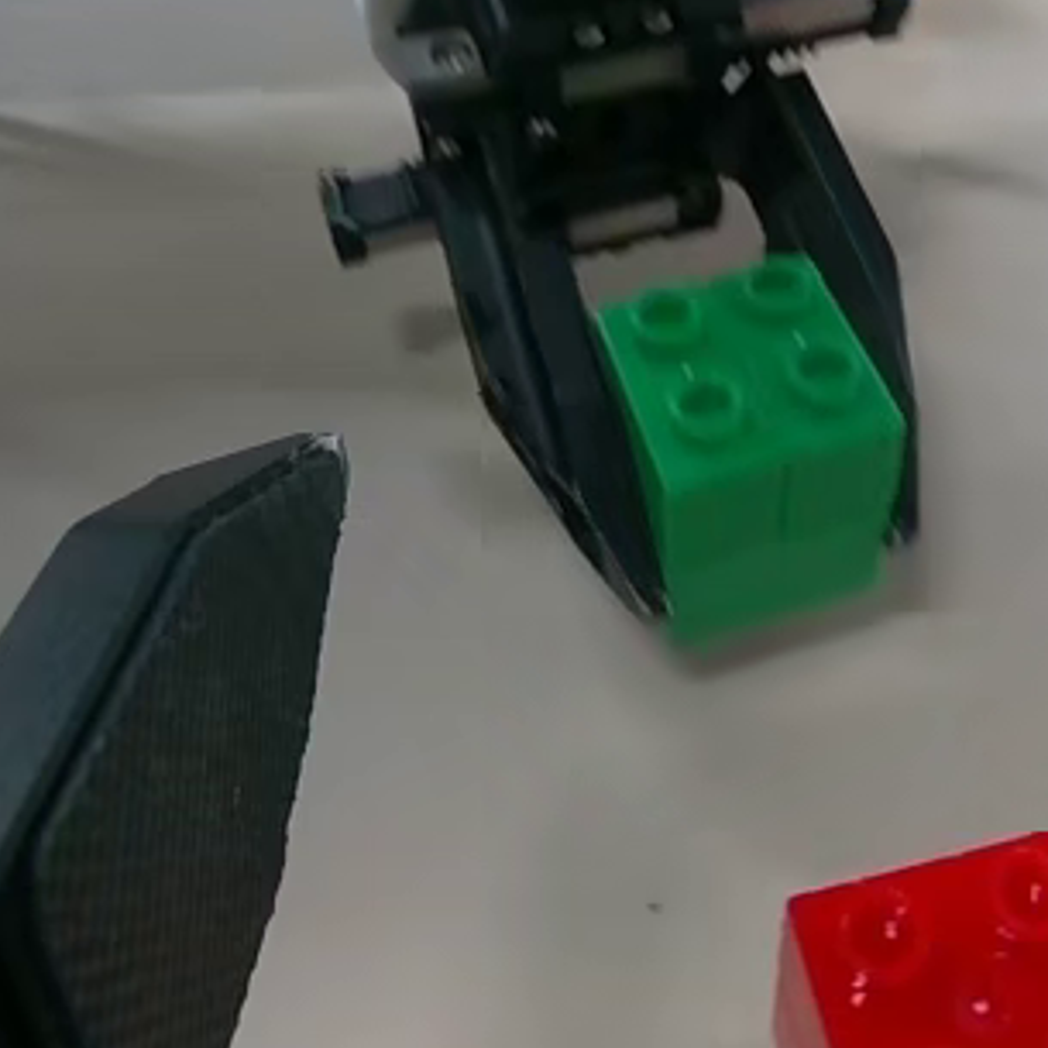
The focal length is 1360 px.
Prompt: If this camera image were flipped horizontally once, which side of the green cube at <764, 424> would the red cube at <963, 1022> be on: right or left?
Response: left

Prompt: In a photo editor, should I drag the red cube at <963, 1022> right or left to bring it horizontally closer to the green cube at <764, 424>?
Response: left

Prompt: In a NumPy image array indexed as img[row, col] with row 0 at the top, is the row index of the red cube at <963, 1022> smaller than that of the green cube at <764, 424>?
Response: no

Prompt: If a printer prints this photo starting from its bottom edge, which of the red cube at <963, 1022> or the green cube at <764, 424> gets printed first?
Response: the red cube

